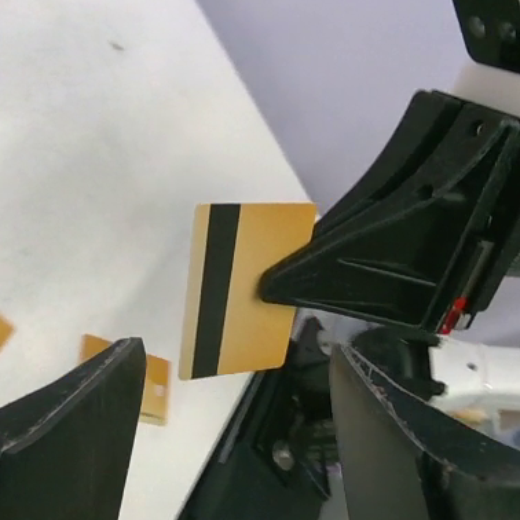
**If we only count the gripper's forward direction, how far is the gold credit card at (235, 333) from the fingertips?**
Something like 5.8 centimetres.

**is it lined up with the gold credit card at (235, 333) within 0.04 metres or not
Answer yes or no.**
No

